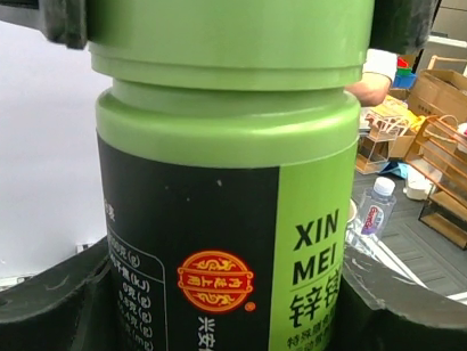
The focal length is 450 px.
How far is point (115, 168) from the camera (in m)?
0.07
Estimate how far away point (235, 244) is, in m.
0.07
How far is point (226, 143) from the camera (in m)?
0.07
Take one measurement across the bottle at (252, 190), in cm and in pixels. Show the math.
Physical size ≈ 4.6 cm
Edges: (103, 190), (351, 190)
Apparent size = 351 − 103 = 248 px
